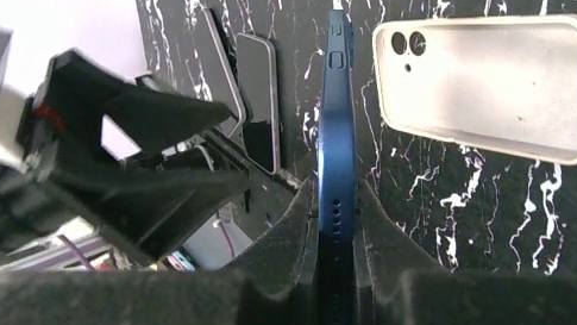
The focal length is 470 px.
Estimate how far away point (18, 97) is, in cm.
27.3
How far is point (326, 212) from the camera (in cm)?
9.6
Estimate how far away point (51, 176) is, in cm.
23.5
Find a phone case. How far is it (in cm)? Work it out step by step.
Position in the image: (510, 86)
Edge pixels: (486, 18), (486, 148)
Apparent size = 148 − 18 = 130 px
Actual size ≈ 7.8 cm
Depth = focal length × actual size / apparent size = 470 × 7.8 / 130 = 28.2 cm
